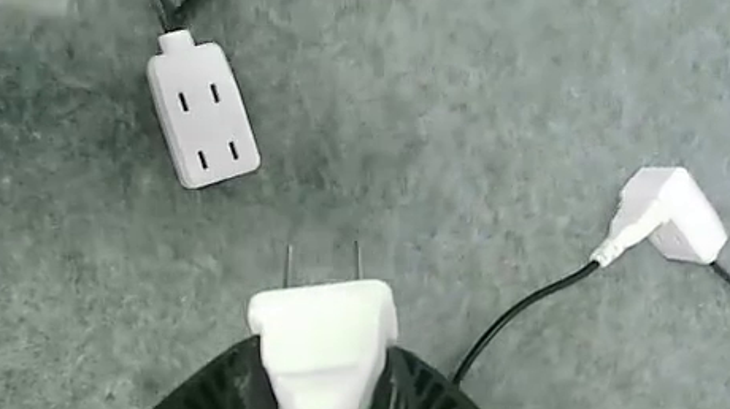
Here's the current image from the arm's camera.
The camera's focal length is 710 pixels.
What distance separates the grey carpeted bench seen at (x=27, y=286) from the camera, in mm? About 264 mm.
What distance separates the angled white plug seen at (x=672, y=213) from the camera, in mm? About 329 mm.
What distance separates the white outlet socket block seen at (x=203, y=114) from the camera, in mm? About 264 mm.
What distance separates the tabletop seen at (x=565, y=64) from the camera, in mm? About 336 mm.
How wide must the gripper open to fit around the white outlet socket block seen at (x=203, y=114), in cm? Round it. I'd put it at 3 cm.
